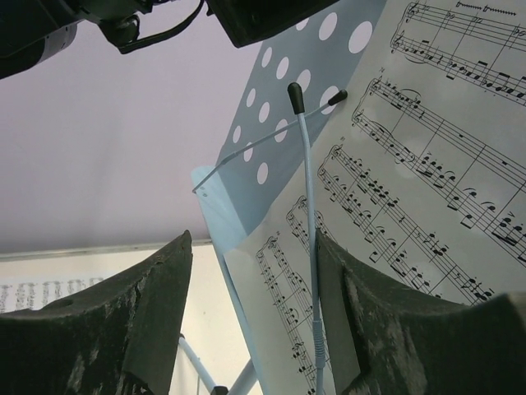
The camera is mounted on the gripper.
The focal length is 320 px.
Quick check: fingertips to the page at (419, 156), along the approach axis, how far, in cm?
Approx. 3.6 cm.
How much do the fingers need to go left or right to get in line with the page at (419, 156), in cm?
Looks like 8.2 cm to the right.
